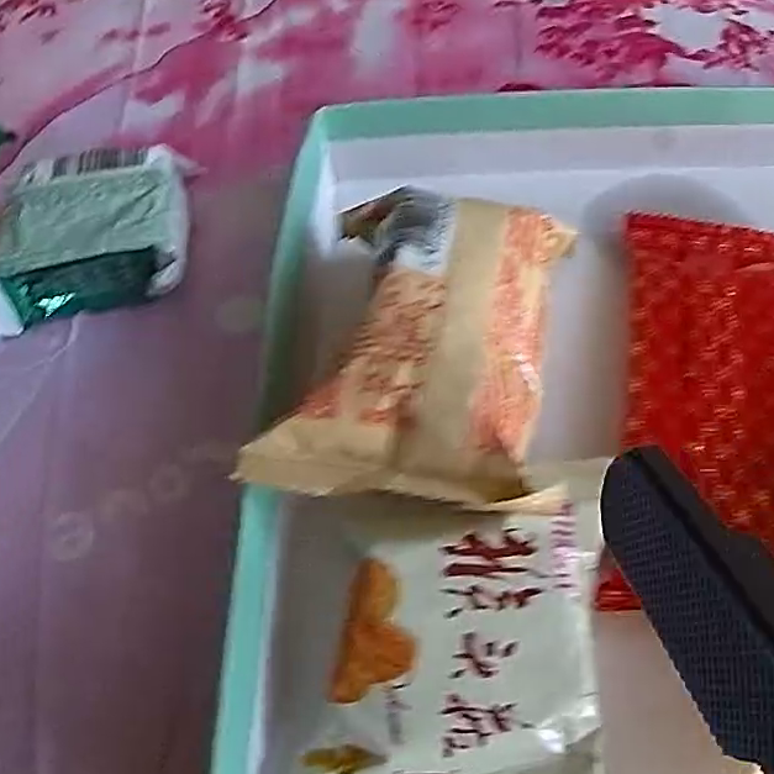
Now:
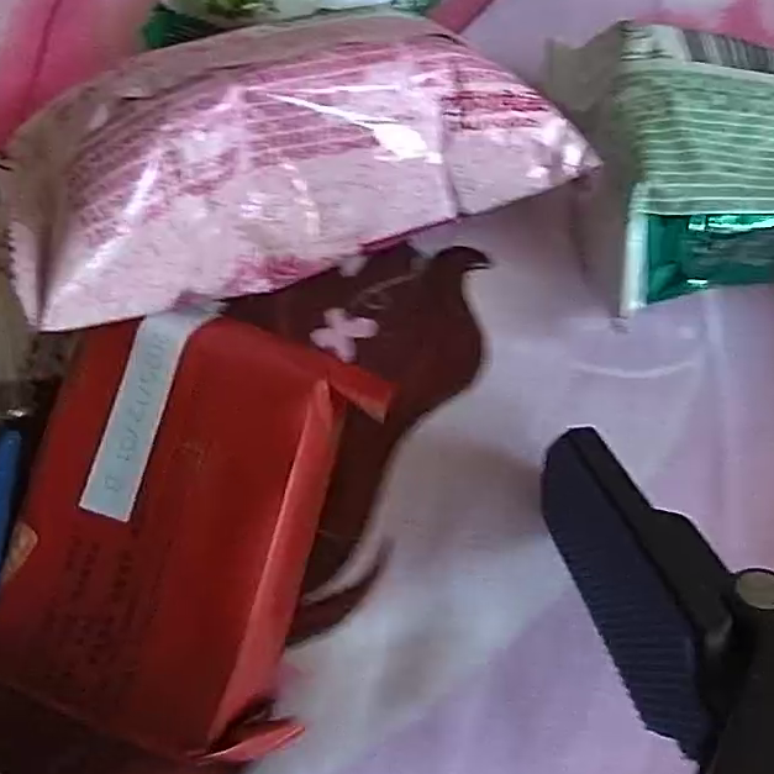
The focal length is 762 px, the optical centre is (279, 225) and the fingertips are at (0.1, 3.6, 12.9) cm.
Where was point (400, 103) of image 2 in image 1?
out of view
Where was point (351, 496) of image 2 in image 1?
out of view
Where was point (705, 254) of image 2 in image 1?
[35, 294]
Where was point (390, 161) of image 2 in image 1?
out of view
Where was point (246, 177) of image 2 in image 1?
out of view
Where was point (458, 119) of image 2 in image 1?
out of view
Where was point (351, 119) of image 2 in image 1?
out of view
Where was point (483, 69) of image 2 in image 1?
out of view
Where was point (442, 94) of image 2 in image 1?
out of view
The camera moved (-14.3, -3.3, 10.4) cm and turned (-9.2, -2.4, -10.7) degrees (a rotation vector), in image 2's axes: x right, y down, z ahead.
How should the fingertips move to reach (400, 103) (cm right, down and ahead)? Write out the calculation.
In image 1: out of view, so can't triangulate
Depth ~ 12.2 cm
Right of the camera = (x - centre x) * depth / focal length = (400 - 279) * 12.2 / 762 = 1.9 cm
Down from the camera = (y - centre y) * depth / focal length = (103 - 225) * 12.2 / 762 = -2.0 cm
Offset = (right, down, depth) - fingertips = (1.9, -2.0, 12.2) - (0.1, 3.6, 12.9) = (1.8, -5.6, -0.7) cm
If I closed now, would that point be between the fingertips? no
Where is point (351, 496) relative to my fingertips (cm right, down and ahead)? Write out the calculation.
In image 1: out of view, so can't triangulate
Depth ~ 12.2 cm
Right of the camera ~ 1.2 cm
Down from the camera ~ 4.6 cm
Offset = (right, down, depth) - fingertips = (1.2, 4.6, 12.2) - (0.1, 3.6, 12.9) = (1.1, 1.0, -0.7) cm
If I closed now, would that point be between the fingertips? yes
